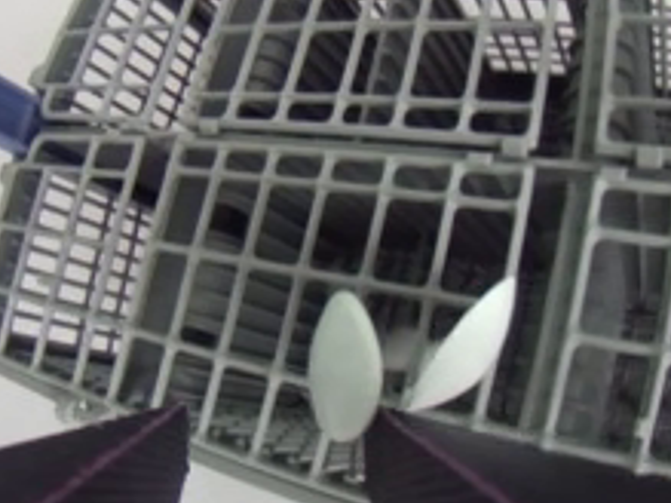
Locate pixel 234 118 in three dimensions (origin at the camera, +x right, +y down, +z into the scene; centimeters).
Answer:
(-2.3, -3.1, 16.0)

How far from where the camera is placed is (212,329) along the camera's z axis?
15.8 cm

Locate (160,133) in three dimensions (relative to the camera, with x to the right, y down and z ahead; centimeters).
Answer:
(-4.4, -3.0, 17.0)

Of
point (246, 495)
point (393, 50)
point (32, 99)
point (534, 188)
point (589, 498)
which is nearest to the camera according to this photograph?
point (589, 498)

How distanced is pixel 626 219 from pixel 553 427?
0.040 m

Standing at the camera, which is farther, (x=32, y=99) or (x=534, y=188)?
(x=32, y=99)

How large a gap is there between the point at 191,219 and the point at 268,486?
67 millimetres

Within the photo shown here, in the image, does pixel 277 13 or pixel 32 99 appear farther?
pixel 32 99

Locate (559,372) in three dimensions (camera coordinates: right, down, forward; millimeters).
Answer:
(39, 21, 116)

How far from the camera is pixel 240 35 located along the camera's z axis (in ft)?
0.559

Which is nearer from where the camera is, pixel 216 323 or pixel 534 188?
pixel 534 188

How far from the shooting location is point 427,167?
0.444 ft

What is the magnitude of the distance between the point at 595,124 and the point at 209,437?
0.334ft

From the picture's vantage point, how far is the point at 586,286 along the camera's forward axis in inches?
4.62

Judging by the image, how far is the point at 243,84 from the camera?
162 millimetres

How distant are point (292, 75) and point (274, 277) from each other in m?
0.046

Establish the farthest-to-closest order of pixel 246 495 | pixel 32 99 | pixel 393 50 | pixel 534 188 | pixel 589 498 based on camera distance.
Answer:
1. pixel 246 495
2. pixel 32 99
3. pixel 393 50
4. pixel 534 188
5. pixel 589 498

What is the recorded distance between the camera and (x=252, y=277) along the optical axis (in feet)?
0.497

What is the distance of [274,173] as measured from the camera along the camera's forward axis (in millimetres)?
152

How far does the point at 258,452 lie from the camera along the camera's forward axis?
0.139 metres

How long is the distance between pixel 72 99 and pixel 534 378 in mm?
151

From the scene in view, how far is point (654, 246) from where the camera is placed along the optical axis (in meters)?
0.117

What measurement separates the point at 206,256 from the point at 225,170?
0.066ft
